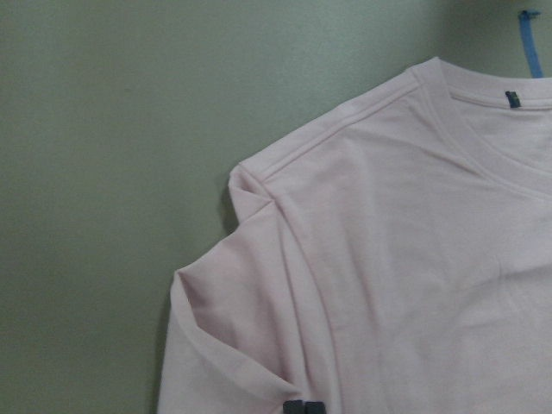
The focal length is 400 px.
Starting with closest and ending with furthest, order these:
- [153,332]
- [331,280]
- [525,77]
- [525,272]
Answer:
1. [153,332]
2. [331,280]
3. [525,272]
4. [525,77]

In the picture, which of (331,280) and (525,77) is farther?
(525,77)

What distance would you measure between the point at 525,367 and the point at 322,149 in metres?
0.169

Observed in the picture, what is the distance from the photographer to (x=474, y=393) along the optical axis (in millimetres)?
216

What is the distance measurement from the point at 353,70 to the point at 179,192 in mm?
135

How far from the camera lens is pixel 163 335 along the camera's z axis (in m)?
0.195

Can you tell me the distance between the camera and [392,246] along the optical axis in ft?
0.754

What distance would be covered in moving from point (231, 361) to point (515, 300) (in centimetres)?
17.0

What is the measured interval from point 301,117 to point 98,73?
0.383 feet

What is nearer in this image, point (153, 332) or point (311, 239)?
point (153, 332)

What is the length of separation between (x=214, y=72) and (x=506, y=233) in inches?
7.96

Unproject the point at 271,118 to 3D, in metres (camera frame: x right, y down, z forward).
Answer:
(-0.003, -0.053, 0.236)

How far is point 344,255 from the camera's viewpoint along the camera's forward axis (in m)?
0.223

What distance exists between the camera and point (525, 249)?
9.66 inches

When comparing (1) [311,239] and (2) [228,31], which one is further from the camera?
(2) [228,31]

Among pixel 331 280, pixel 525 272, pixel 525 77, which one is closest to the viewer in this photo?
pixel 331 280

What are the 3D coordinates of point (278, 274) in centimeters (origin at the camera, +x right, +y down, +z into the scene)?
(0.1, 3.5, 21.2)

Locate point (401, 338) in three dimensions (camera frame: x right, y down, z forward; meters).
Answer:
(0.067, 0.070, 0.216)

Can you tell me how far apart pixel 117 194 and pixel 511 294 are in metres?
0.229

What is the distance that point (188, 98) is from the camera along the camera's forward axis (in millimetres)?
229

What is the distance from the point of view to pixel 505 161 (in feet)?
0.854

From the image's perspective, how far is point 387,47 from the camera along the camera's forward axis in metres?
0.266

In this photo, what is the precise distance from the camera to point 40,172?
7.98 inches
